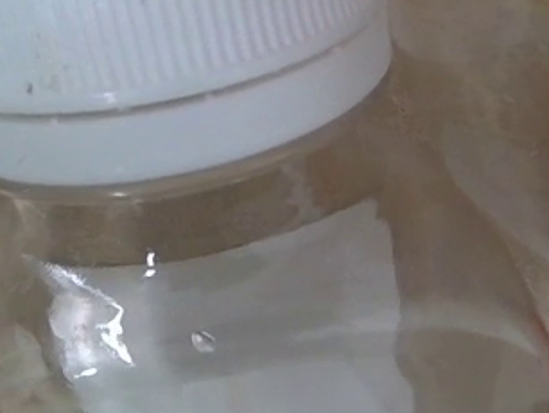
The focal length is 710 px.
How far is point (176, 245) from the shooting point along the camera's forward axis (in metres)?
0.07

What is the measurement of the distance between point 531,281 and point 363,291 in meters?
0.06

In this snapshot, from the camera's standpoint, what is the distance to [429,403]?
0.219 feet

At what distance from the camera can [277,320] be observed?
0.07 m

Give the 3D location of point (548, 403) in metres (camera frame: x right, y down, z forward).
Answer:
(0.031, 0.022, 0.083)

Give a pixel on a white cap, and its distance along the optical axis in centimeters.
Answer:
[151,15], 5.6 centimeters

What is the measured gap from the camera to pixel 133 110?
5.9cm

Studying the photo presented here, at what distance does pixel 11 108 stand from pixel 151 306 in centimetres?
2.2

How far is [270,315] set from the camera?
6.6 cm

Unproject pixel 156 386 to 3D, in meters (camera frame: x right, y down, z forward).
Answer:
(-0.010, 0.016, 0.063)

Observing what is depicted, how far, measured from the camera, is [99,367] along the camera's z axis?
6.4 cm

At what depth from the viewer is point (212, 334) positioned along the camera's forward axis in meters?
0.07

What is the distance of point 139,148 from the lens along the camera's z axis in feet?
0.20
